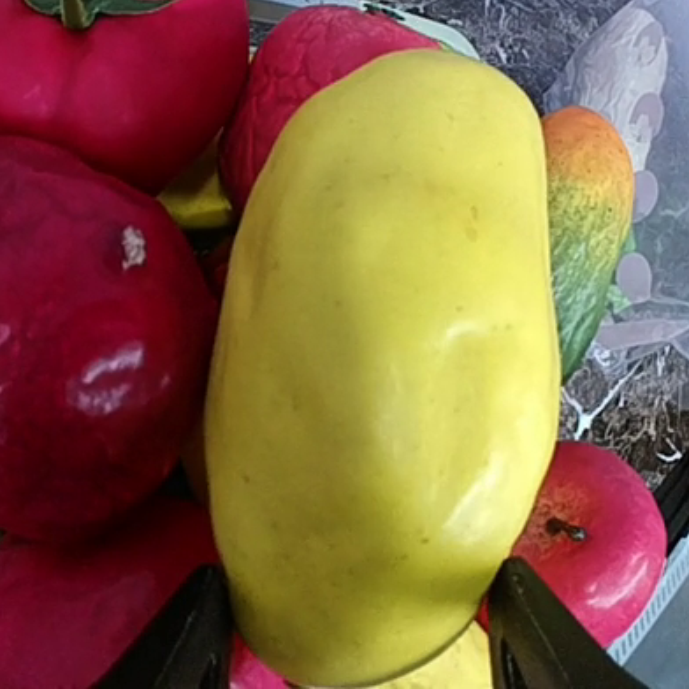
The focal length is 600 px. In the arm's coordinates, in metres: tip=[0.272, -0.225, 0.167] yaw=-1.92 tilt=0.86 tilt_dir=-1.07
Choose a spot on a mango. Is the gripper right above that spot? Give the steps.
Mango: pixel (384, 394)
Where the gripper would land: (361, 588)
Offset right in the image ≈ -0.016 m, after correcting for the viewing angle (in raw pixels, the point is right of the landing spot)
Offset up in the image ≈ 0.035 m
Image right, in the arm's axes = (cos(yaw), sin(yaw)) = (cos(-1.92), sin(-1.92)) = (-0.342, -0.940)
Image up, in the arm's axes = (-sin(yaw), cos(yaw)) = (0.940, -0.342)
Move = offset right × image right + offset up × image up = -0.016 × (-0.342, -0.940) + 0.035 × (0.940, -0.342) = (0.038, 0.003) m
Target = tip + move = (0.272, -0.225) + (0.038, 0.003) = (0.310, -0.222) m
Length of the move = √(0.038² + 0.003²) = 0.038 m
Lined up (within 0.02 m)? 0.038 ≥ 0.02, so no
